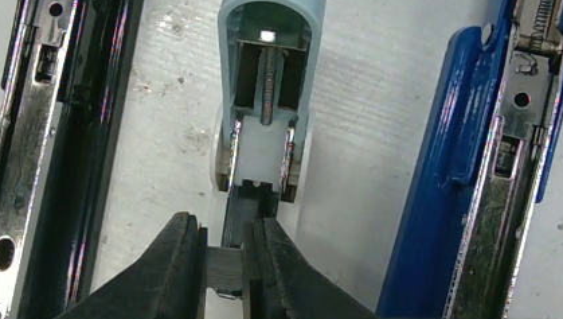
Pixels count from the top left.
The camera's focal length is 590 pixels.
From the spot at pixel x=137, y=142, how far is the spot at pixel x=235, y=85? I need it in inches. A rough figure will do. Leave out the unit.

2

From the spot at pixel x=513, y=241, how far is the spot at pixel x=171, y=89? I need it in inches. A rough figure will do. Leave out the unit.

4

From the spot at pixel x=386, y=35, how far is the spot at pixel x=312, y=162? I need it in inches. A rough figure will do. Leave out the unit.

2

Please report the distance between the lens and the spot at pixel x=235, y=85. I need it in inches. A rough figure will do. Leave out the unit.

6

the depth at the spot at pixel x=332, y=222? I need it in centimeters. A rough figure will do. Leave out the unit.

19

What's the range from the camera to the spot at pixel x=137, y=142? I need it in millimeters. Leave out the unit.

187

